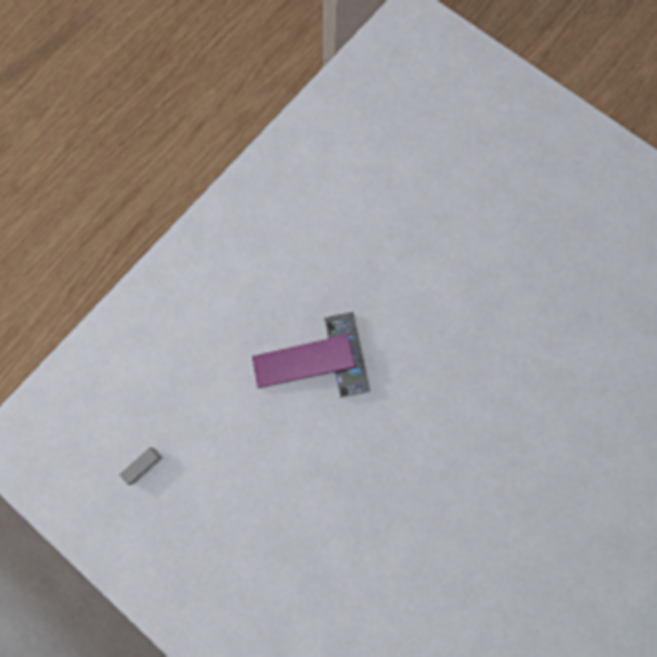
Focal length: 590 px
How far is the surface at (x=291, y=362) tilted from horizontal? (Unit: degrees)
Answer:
9
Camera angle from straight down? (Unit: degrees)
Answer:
13
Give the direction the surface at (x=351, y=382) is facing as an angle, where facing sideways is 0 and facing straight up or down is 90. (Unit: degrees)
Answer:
89
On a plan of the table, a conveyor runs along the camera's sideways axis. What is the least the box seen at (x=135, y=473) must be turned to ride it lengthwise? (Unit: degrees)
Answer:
43
